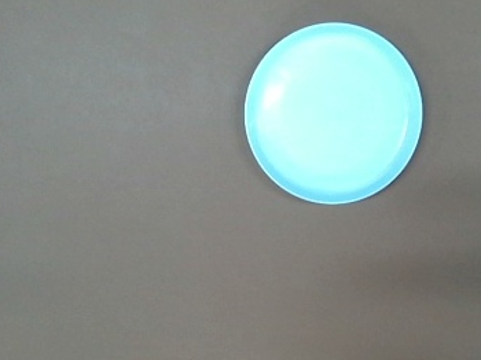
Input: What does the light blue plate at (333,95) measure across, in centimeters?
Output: 18.3 cm
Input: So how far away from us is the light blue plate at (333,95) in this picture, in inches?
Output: 22.2 in
